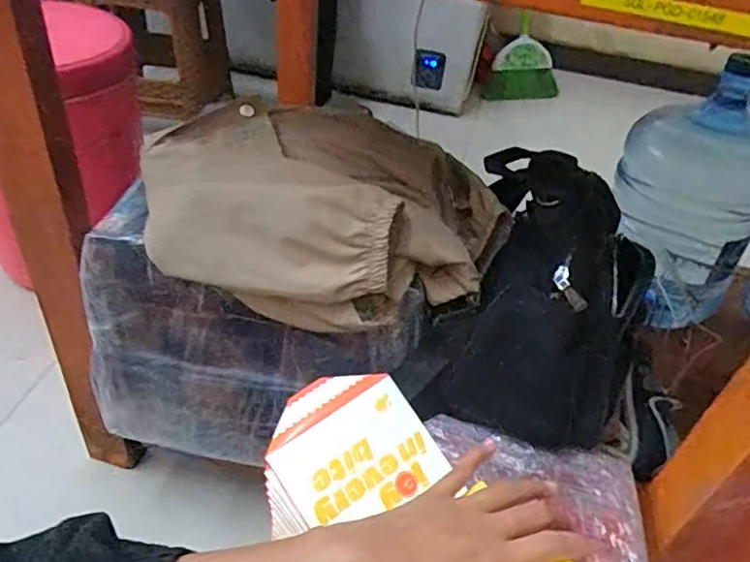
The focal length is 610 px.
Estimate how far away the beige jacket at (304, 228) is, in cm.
64.2
